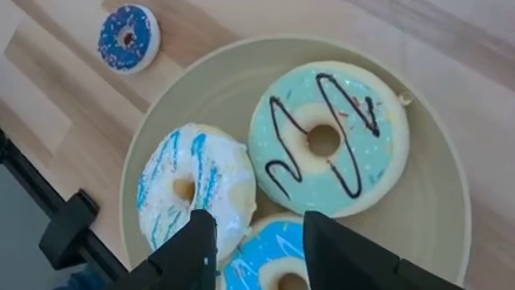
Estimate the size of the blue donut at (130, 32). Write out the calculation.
True size ~ 4.8 cm
Edges: (128, 5), (128, 73)
Size in the image = 73 - 5 = 68 px
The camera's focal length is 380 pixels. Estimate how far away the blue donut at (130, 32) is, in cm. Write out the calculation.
Depth = focal length * true size / size in the image = 380 * 4.8 / 68 = 26.8 cm
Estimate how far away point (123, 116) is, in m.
0.284
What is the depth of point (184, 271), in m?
0.070
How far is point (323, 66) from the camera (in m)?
0.194
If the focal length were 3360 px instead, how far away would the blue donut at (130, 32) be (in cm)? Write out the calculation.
Depth = focal length * true size / size in the image = 3360 * 4.8 / 68 = 237.2 cm
